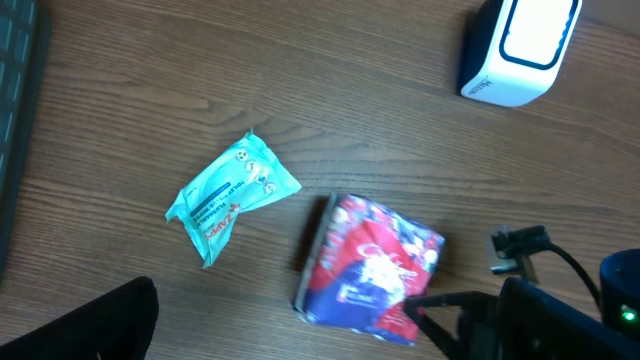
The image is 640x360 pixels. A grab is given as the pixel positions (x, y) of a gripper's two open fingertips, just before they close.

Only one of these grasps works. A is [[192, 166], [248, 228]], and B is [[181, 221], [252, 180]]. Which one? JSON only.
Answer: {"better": "A", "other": "finger_hits_object"}

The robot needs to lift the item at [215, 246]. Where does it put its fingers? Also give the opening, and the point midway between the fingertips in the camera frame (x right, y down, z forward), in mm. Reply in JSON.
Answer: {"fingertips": [[200, 163], [251, 222]], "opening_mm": 83, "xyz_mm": [-100, 13, 343]}

